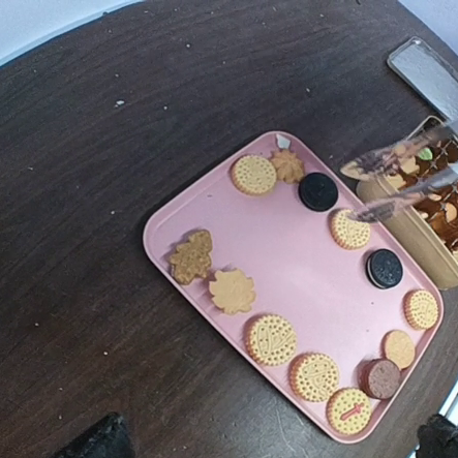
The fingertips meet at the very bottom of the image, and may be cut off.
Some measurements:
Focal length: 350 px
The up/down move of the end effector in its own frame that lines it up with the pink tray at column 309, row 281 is 3.2 inches down.
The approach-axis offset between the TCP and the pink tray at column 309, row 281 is 9.9 inches.
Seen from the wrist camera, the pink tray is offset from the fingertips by 1.4 inches right.
